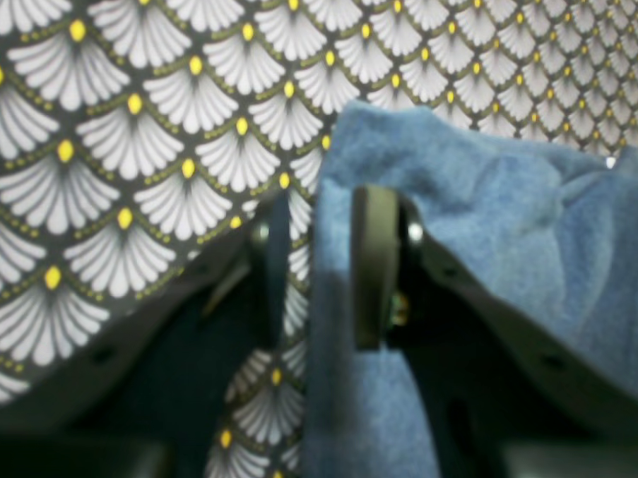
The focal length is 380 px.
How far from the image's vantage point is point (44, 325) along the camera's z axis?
0.116 m

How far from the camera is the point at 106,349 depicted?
0.212 feet

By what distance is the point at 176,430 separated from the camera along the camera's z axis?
0.240 feet

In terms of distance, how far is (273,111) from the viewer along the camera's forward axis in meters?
0.157

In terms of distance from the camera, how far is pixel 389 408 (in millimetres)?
150

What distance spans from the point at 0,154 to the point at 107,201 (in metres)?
0.031

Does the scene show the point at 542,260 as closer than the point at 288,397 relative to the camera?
No

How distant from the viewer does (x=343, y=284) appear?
0.151 metres

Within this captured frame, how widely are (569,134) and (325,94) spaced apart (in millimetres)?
191

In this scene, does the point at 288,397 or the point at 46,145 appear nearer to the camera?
the point at 46,145

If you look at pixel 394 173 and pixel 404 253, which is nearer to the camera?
pixel 404 253

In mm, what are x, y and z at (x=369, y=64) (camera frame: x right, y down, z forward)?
(24, -83, 182)

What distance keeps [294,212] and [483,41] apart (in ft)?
0.531

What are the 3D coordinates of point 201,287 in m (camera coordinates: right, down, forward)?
(-0.024, 0.010, 0.080)

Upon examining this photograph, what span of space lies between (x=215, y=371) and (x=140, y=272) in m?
0.057

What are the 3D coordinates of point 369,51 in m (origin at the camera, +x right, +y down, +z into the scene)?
(0.024, -0.090, 0.183)

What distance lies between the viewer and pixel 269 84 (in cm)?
15.7

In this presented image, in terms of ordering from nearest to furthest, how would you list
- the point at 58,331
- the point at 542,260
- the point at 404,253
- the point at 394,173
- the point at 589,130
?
the point at 404,253 → the point at 58,331 → the point at 394,173 → the point at 542,260 → the point at 589,130

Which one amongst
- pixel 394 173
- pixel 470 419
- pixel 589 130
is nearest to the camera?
pixel 470 419

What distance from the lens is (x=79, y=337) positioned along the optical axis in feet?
0.394

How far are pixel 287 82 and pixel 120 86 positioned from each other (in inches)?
2.50

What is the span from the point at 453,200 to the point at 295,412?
4.48 inches

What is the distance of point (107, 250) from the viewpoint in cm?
12.5
